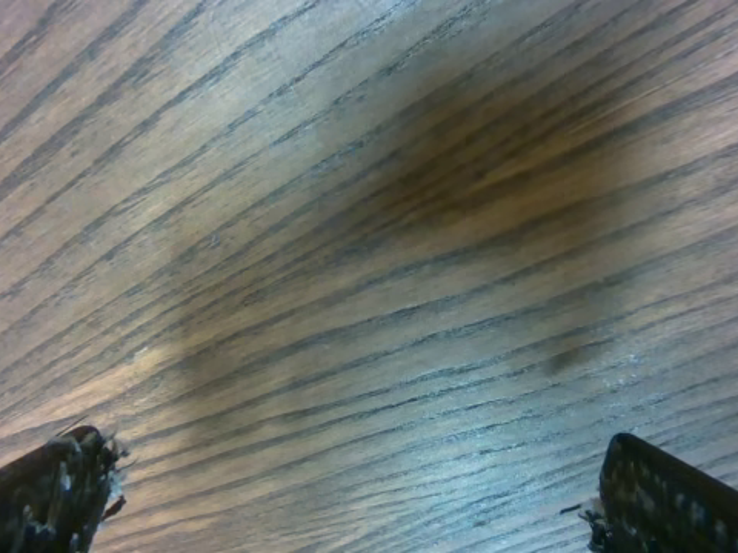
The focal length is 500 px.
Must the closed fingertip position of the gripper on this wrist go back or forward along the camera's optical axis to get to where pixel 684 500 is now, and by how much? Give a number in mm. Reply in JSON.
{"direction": "back", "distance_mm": 23}

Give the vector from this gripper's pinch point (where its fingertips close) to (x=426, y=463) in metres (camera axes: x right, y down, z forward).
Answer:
(0.016, 0.014, 0.033)

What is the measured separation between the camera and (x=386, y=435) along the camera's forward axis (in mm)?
127

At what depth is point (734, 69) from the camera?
0.089 m

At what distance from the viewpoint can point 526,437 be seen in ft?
0.399

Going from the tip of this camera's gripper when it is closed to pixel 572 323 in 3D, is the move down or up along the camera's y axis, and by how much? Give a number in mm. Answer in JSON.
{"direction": "up", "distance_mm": 24}

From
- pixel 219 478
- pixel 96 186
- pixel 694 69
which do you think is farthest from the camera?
pixel 219 478

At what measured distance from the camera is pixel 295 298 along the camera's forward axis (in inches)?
4.58

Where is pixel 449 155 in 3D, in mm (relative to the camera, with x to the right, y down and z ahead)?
(16, -24, 101)

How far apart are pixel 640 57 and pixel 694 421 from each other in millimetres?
81

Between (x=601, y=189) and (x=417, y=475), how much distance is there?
3.26 inches

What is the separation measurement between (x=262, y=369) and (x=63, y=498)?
5.3 cm

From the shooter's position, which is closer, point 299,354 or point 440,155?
point 440,155

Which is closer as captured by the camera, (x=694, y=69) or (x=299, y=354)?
(x=694, y=69)

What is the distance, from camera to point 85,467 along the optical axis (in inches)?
3.26

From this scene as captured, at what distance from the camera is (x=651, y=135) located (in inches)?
3.73

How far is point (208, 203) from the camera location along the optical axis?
0.364ft

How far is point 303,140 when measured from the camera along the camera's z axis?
0.340ft

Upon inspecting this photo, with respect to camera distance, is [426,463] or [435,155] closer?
[435,155]

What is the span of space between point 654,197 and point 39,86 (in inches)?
5.15

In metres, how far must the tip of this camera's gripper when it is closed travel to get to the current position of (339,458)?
0.039

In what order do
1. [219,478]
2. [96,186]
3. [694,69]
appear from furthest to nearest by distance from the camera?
[219,478] > [96,186] > [694,69]

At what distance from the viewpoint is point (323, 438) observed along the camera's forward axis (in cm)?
13.0

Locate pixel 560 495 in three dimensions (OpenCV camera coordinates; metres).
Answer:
(0.048, 0.055, 0.126)

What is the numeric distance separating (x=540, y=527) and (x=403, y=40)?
12.3 cm

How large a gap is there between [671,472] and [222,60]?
0.356ft

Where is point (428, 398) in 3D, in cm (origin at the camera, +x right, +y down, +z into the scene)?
(1.4, 3.0, 12.1)
